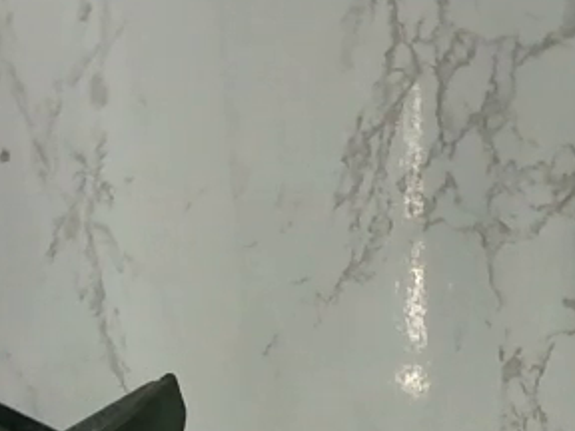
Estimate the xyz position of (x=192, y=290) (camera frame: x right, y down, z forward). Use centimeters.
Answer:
(-3.5, 2.9, 30.7)

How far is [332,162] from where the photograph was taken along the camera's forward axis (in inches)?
9.61

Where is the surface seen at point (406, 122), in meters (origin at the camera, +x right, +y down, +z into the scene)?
(0.034, -0.026, 0.221)

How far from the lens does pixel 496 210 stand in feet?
0.667

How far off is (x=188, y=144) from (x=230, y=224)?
0.111 feet

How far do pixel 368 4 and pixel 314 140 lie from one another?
0.148 ft

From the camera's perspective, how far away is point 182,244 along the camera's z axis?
0.308m

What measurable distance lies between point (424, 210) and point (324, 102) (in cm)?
4.8

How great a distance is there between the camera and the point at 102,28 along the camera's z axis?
323 mm

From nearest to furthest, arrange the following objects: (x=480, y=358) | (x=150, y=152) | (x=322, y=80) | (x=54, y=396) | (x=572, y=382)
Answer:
(x=572, y=382) < (x=480, y=358) < (x=322, y=80) < (x=150, y=152) < (x=54, y=396)

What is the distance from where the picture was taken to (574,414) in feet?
0.634

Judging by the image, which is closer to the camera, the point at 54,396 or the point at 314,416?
the point at 314,416

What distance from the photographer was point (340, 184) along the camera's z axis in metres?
0.243

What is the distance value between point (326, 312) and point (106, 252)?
0.425 ft

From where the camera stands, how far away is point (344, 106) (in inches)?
9.34

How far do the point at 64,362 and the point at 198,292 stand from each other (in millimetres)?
123

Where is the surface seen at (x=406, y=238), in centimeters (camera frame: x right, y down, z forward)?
(3.5, 0.7, 22.7)

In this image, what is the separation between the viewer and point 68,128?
354 mm

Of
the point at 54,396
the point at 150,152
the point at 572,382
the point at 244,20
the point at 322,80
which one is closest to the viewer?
the point at 572,382

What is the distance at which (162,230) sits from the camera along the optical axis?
31.5 centimetres

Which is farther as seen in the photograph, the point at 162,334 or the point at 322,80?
the point at 162,334

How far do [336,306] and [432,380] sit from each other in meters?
0.042

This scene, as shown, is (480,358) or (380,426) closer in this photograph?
(480,358)
